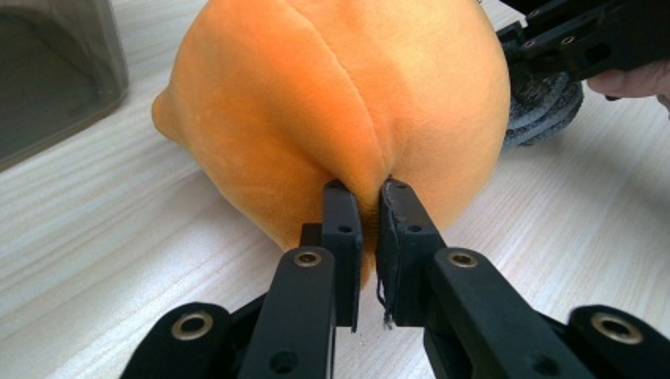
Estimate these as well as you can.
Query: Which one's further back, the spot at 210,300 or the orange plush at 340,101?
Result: spot at 210,300
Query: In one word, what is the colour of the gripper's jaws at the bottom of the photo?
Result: Black
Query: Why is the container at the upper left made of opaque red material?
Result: The container at the upper left is not opaque red; it is see-through and greyish.
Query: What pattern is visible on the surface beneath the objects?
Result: Pale wood grain
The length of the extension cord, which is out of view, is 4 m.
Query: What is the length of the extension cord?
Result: The extension cord is 4 m long.
